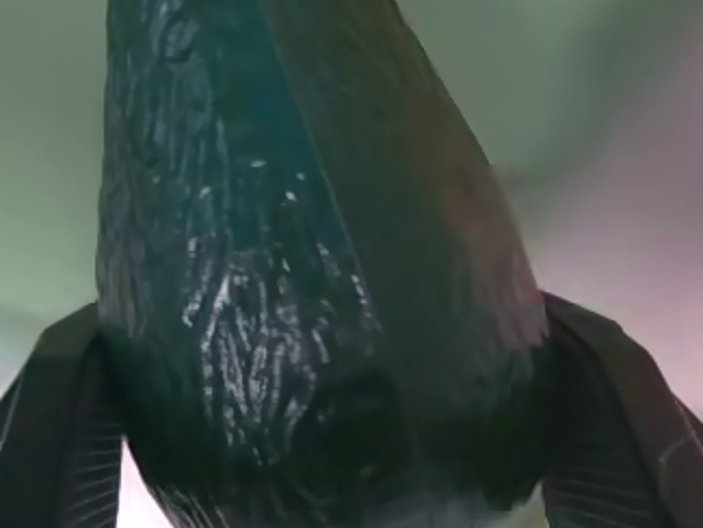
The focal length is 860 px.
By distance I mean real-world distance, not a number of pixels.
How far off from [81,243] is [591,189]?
0.106 metres

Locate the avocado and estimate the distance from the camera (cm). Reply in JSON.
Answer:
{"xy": [303, 245], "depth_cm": 8.4}

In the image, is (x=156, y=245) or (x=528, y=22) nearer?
(x=156, y=245)

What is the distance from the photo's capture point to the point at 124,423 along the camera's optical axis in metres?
0.104

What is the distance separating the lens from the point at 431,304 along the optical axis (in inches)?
3.44

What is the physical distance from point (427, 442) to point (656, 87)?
12.0cm

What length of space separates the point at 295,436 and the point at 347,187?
1.01 inches

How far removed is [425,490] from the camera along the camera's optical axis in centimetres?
8.9

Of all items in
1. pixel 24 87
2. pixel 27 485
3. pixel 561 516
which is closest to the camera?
pixel 27 485

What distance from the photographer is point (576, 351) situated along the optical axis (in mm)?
106

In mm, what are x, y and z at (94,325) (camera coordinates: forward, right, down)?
(105, -33, 8)

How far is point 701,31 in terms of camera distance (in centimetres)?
17.9

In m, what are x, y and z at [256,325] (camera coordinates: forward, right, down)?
(0.085, -0.010, 0.006)

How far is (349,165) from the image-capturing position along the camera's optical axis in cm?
8.5

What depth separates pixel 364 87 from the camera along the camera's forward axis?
88mm

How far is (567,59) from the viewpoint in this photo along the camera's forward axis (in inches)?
6.90

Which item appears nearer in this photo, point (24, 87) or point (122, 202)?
point (122, 202)

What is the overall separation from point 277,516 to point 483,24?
114 mm
